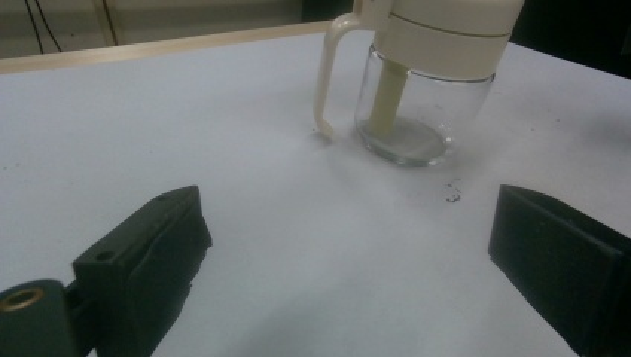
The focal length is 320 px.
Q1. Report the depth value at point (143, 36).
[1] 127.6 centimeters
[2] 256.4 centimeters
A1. 1

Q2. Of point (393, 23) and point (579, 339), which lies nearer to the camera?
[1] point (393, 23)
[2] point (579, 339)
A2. 2

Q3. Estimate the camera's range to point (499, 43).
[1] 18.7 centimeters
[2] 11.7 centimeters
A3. 1

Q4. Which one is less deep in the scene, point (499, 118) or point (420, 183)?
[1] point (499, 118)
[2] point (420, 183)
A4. 2

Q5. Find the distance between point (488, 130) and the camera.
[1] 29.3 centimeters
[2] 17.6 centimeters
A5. 1

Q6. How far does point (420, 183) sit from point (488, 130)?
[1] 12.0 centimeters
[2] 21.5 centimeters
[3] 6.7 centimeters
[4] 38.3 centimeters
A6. 1

